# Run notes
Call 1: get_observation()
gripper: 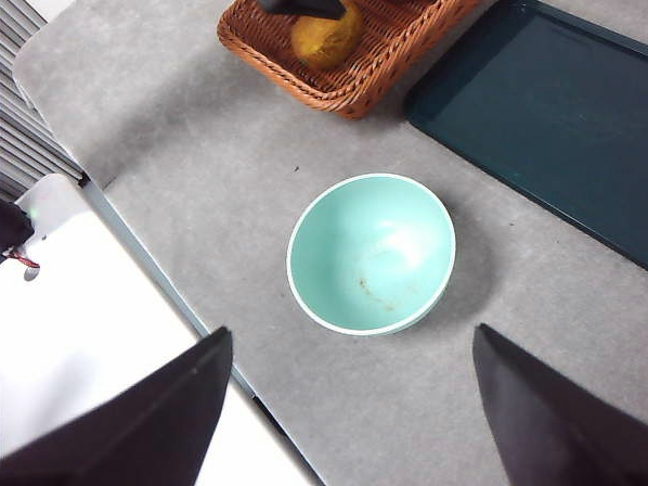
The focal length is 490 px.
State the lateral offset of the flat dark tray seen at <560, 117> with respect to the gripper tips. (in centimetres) right 16.8
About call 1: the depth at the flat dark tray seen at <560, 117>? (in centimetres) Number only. 39.5
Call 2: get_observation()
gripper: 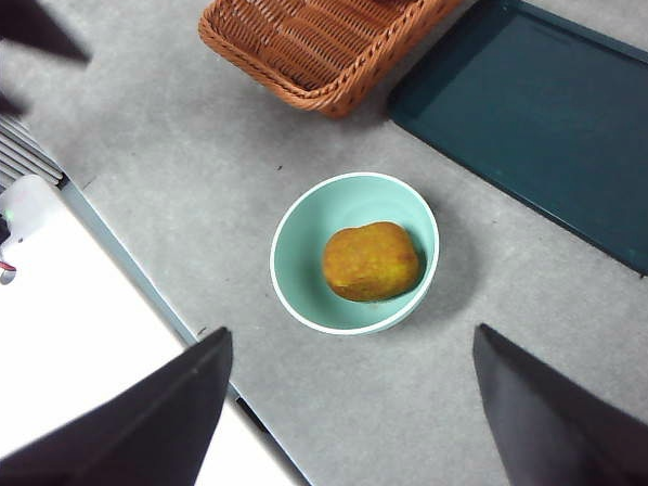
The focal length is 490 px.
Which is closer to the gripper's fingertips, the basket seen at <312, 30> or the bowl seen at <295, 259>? bowl
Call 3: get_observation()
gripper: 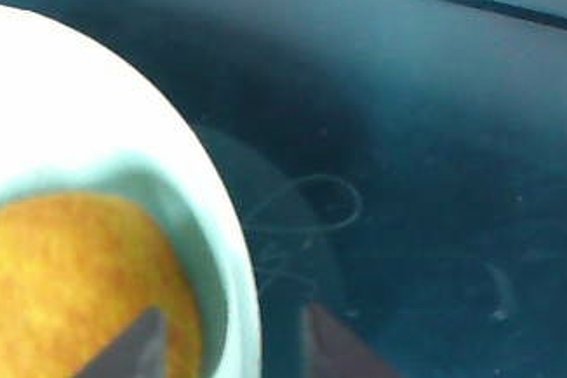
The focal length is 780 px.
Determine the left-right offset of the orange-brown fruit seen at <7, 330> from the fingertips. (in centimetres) left 3.9
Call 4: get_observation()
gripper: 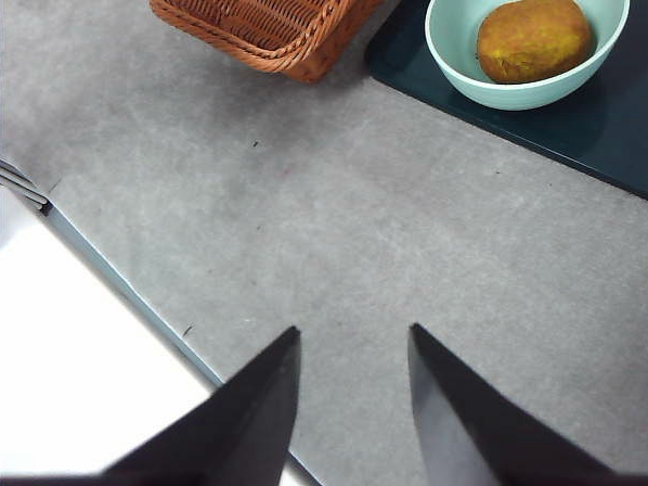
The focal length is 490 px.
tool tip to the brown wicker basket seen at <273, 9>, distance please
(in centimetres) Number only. 40.5
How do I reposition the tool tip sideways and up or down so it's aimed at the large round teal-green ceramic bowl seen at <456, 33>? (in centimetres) right 7.5, up 7.3
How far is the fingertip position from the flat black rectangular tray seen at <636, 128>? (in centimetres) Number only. 27.6
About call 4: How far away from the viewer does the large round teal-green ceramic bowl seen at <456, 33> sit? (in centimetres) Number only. 35.2
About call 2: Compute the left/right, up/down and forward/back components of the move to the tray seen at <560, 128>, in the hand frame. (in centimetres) right 16.5, up 0.2, forward 28.5
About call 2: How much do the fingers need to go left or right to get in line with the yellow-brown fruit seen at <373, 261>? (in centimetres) right 1.4
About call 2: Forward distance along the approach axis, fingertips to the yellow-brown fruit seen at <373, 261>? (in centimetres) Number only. 20.4
